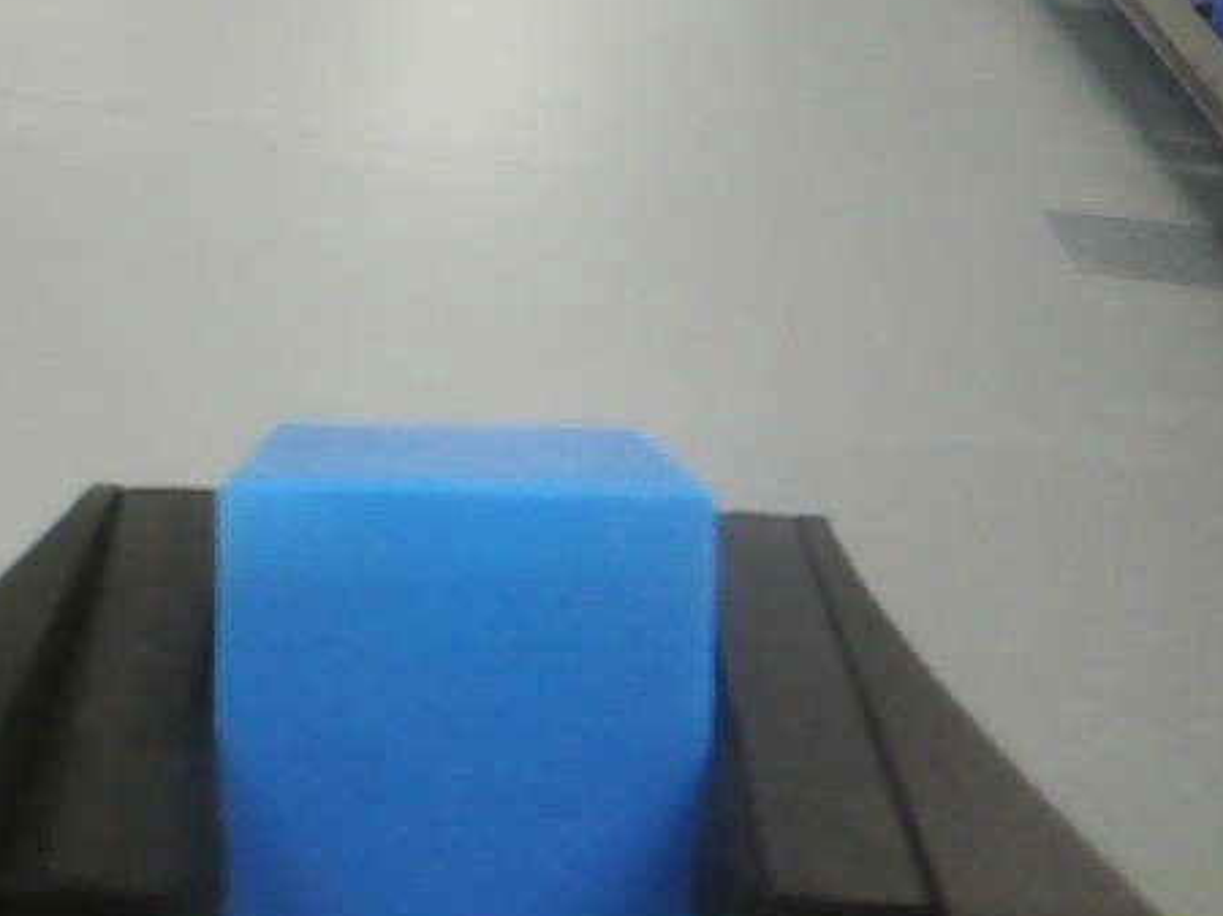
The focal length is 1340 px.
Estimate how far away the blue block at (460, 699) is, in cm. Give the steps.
Physical size ≈ 3.6 cm
Opposite edges: (215, 698), (713, 702)
Apparent size = √((713 - 215)² + (702 - 698)²) = 498 px
Depth = focal length × physical size / apparent size = 1340 × 3.6 / 498 = 9.7 cm
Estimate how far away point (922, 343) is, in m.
1.62
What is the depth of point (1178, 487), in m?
1.51
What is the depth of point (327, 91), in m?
1.80
